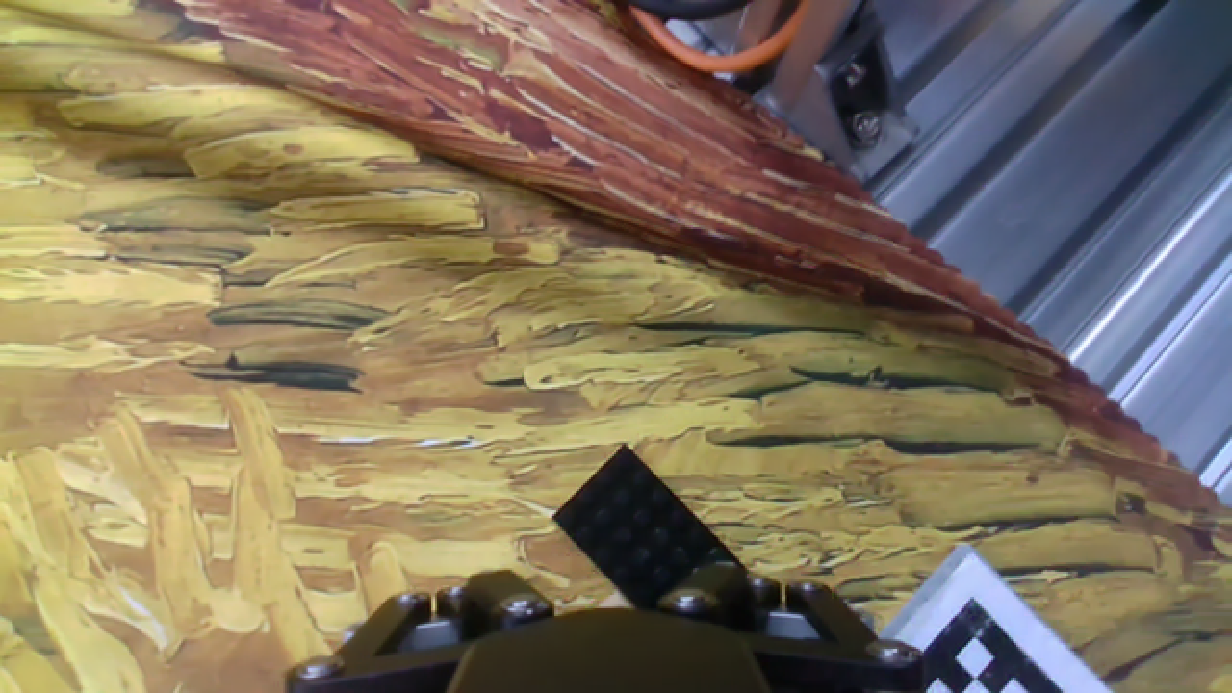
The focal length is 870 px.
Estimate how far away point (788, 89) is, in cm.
28.1
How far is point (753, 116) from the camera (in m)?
0.291
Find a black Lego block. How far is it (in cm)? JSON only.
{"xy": [626, 520], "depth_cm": 26.1}
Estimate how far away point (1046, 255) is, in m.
0.292
